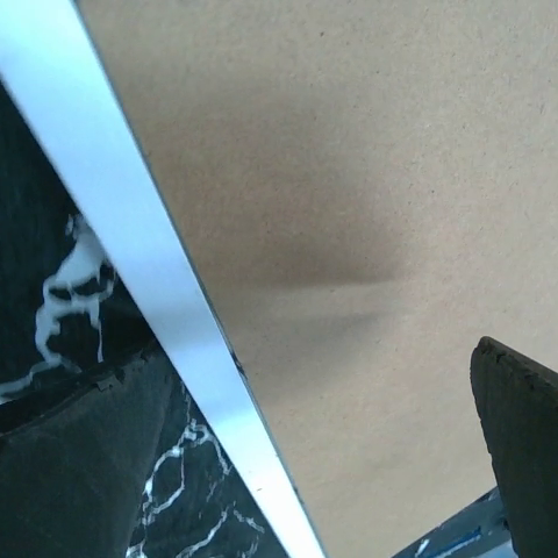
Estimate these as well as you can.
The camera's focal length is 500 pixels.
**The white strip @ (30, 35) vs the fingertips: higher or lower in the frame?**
higher

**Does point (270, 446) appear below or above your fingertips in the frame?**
below

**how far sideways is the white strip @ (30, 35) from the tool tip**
4.8 cm to the left

